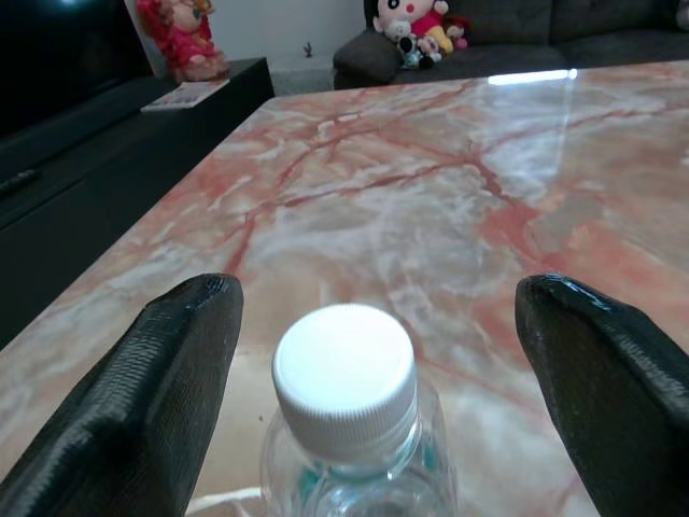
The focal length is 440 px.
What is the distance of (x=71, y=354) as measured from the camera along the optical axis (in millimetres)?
307

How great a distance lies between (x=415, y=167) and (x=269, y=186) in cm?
15.6

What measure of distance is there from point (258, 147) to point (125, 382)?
54.4cm

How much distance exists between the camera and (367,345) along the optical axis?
0.089m

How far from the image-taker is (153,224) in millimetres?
446

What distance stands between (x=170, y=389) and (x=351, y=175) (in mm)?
413

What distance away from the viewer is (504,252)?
31.8 centimetres

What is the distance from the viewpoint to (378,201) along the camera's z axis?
0.406 m

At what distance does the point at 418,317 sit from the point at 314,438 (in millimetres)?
202

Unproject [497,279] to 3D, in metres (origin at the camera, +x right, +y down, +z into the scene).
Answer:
(0.103, 0.017, 0.296)

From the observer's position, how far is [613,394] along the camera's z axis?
67 mm

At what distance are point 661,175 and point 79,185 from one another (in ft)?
3.709

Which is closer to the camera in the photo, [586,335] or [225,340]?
[586,335]

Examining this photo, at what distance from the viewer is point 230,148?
587 millimetres

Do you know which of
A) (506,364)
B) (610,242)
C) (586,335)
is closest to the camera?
(586,335)

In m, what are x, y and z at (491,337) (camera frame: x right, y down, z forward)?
(0.086, 0.049, 0.257)

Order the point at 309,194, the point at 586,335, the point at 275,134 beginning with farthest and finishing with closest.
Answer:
1. the point at 275,134
2. the point at 309,194
3. the point at 586,335

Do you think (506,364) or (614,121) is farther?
(614,121)

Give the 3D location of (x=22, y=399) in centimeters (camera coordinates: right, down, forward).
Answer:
(-20.9, 9.3, 28.0)

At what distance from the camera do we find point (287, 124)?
62.8 cm

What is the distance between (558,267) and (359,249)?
146 millimetres

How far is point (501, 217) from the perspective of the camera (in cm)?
35.5

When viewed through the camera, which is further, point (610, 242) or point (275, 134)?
point (275, 134)
